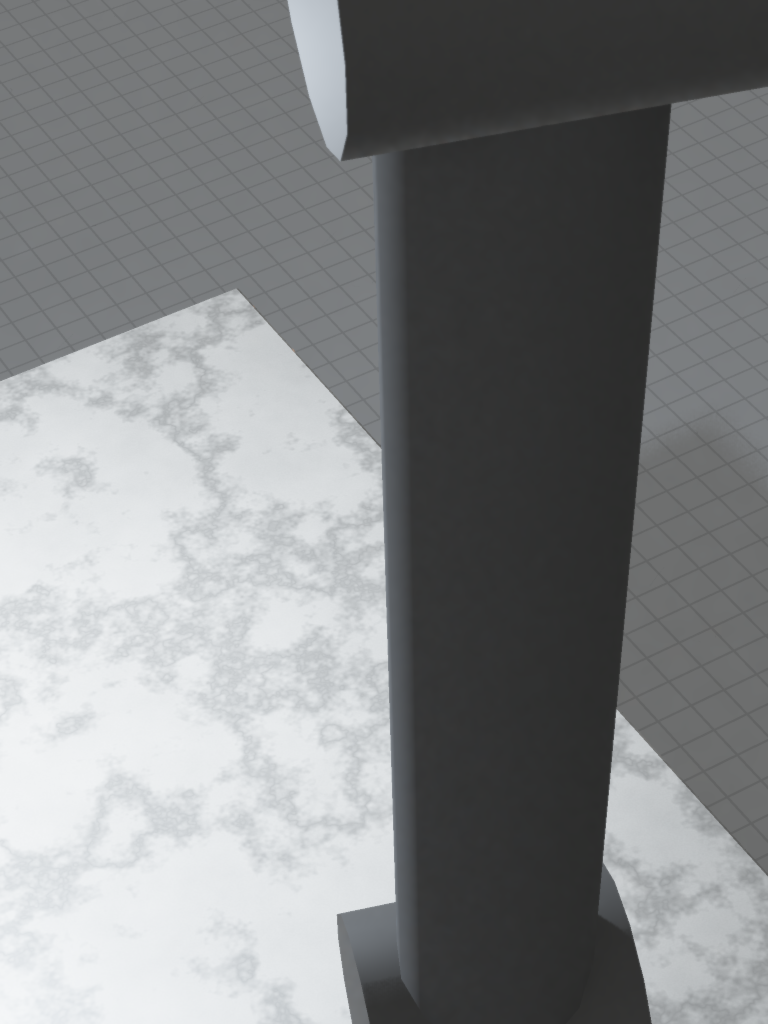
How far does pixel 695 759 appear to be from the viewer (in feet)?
7.70

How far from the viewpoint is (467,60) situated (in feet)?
1.78

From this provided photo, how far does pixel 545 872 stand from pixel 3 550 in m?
0.60

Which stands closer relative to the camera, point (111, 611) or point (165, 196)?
point (111, 611)

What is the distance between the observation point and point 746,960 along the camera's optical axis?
1168mm

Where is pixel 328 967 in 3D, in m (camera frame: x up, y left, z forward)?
(-0.193, 0.023, 1.178)

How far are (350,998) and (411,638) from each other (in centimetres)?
28.1

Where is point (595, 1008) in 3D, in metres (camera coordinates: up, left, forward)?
(-0.167, -0.071, 0.936)

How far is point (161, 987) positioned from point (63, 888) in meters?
0.07

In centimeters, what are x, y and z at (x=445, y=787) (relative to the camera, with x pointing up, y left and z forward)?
(-7.9, -1.8, 80.1)

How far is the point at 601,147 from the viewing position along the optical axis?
1.927 feet

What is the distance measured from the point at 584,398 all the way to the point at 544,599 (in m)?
0.08

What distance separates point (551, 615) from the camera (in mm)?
725

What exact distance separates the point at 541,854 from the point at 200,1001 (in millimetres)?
379

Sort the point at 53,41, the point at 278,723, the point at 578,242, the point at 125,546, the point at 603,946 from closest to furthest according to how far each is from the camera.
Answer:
the point at 578,242, the point at 603,946, the point at 278,723, the point at 125,546, the point at 53,41

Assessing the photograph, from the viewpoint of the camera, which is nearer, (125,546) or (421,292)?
(421,292)

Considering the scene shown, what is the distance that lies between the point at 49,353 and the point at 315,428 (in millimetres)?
1402

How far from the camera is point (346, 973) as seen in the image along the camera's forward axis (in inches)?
39.06

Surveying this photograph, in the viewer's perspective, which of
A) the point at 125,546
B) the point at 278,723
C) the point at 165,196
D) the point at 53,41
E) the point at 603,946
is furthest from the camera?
the point at 53,41

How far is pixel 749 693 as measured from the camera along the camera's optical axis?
2.40 metres

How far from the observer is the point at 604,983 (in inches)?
36.88

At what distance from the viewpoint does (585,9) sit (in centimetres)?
54.1
